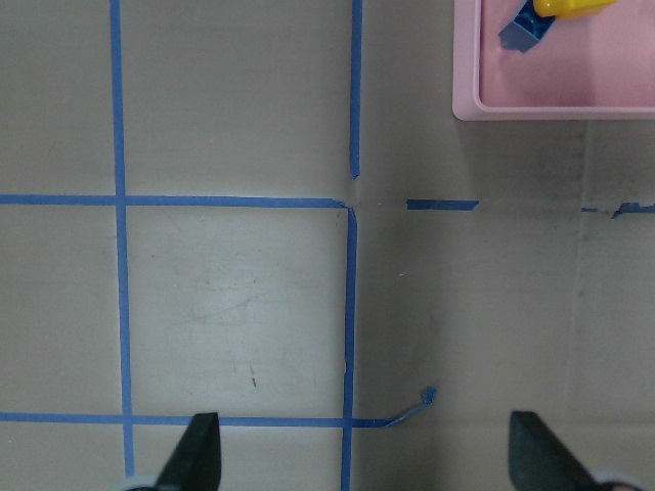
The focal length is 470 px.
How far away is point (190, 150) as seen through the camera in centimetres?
48.4

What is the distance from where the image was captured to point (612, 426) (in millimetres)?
519

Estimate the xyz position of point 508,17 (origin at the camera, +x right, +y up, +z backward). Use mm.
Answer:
(175, 226, -466)

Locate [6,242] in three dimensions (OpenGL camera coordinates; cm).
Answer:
(-33.9, 0.5, -49.5)

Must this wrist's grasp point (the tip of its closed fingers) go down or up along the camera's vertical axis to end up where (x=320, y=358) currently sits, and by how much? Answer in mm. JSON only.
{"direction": "down", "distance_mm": 62}

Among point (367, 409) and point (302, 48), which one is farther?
point (367, 409)

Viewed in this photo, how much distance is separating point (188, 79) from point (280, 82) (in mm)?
92

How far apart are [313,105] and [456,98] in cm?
14.0

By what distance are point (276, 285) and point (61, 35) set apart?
0.33 m

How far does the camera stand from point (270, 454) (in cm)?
52.2

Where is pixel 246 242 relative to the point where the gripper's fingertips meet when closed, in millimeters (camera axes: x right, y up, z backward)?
(-100, 62, -335)

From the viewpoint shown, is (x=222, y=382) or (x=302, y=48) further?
(x=222, y=382)

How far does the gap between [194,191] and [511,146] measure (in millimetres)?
327

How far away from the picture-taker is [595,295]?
502 mm

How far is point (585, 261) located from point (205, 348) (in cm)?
41.3

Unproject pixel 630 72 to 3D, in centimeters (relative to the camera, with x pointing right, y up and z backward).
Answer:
(30.1, 17.6, -47.3)

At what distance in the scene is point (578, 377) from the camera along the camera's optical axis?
0.51 meters

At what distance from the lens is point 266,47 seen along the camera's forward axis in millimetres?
472

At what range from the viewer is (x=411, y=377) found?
0.51 meters

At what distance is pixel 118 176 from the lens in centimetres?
48.7

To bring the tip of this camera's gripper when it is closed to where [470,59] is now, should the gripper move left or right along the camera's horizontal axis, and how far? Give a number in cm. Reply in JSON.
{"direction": "right", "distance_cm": 10.5}

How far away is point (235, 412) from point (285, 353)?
0.09m

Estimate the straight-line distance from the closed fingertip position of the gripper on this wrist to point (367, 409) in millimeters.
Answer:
377

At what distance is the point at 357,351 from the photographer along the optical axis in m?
0.51

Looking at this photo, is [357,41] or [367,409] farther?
[367,409]
